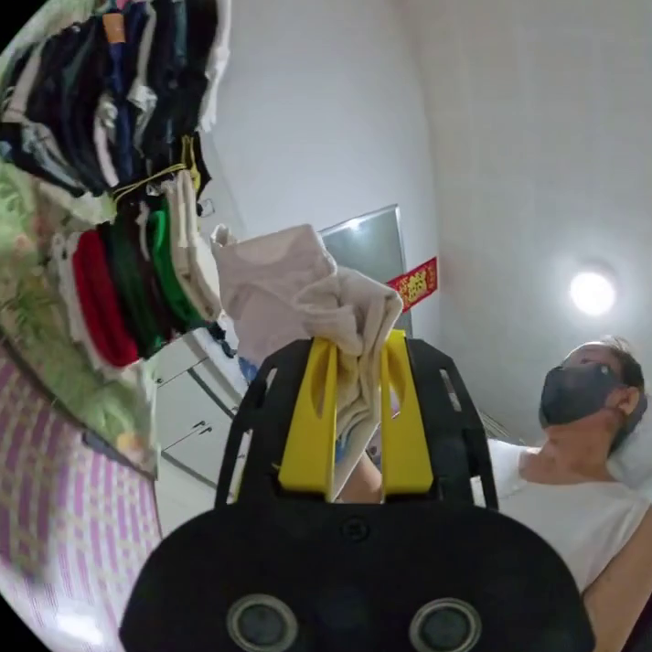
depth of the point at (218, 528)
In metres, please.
Close to 0.047 m.
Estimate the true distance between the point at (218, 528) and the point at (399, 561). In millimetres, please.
That's roughly 41 mm.
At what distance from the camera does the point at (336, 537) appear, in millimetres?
Roughly 44 mm.
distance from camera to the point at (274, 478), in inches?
2.5 in, roughly.
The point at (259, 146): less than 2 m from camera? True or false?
true
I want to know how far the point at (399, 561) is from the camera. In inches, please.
1.5 in.
